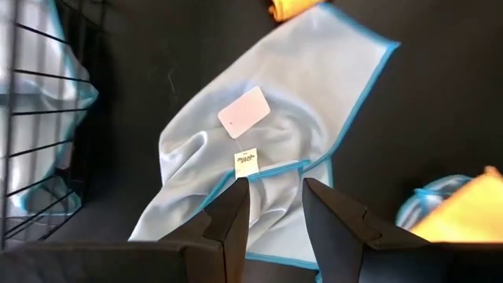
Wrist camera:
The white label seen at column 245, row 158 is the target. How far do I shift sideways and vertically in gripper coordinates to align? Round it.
The sideways and vertical offset from the gripper's axis to the white label seen at column 245, row 158 is 2 centimeters left and 5 centimeters down.
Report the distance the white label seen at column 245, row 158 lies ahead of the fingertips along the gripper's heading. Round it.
Still 16 centimeters.
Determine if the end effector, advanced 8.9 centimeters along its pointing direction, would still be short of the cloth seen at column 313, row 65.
yes
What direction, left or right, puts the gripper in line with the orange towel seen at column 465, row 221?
Hmm, right.
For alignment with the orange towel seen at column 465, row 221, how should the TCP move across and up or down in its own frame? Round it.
Move the gripper 19 centimeters right and 9 centimeters down.
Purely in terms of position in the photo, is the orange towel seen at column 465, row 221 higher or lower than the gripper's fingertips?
The orange towel seen at column 465, row 221 is lower in the photo.
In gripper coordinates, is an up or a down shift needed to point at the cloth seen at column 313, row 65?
For pointing at the cloth seen at column 313, row 65, the required vertical shift in the gripper's frame is up.
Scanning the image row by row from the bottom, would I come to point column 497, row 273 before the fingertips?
Yes.
